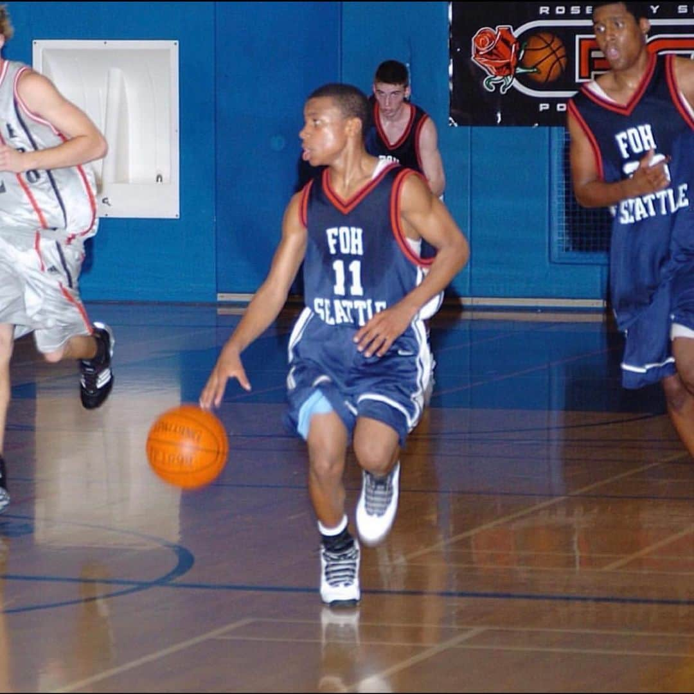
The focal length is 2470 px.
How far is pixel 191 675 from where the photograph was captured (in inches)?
250

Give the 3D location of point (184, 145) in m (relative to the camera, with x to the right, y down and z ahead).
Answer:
(-1.50, -1.86, 22.81)

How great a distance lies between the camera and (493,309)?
2219 centimetres

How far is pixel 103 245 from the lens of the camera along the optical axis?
23.2 m

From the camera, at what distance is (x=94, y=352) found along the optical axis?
11172mm

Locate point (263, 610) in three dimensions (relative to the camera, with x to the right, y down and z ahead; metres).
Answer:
(-0.25, 0.79, 7.35)

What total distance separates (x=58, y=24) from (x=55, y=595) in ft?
51.4

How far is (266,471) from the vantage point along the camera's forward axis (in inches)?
428

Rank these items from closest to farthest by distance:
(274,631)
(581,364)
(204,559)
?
1. (274,631)
2. (204,559)
3. (581,364)

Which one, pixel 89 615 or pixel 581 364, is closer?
pixel 89 615

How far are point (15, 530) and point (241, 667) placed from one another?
279 centimetres

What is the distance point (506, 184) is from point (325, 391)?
48.2ft

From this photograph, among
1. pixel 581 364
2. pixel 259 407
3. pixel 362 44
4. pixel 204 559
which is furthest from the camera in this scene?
pixel 362 44

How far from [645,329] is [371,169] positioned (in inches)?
72.5

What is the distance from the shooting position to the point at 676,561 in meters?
8.34

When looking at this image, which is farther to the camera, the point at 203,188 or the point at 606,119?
the point at 203,188

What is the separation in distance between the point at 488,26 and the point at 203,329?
166 inches

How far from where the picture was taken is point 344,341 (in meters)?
7.87

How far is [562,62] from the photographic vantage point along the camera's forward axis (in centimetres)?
2173

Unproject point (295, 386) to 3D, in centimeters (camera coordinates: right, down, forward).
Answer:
(-16, 13, 782)

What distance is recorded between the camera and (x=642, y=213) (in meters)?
9.33

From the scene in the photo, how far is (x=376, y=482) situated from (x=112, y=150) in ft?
49.1
